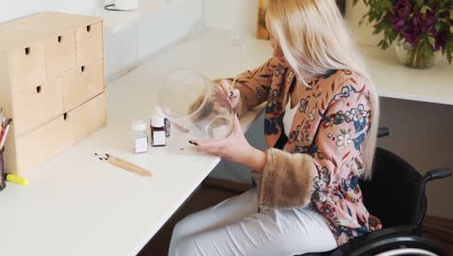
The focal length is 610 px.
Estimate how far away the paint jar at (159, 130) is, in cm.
151.2
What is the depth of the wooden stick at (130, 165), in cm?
139.3
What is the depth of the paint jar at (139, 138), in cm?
147.7
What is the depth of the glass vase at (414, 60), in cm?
222.7
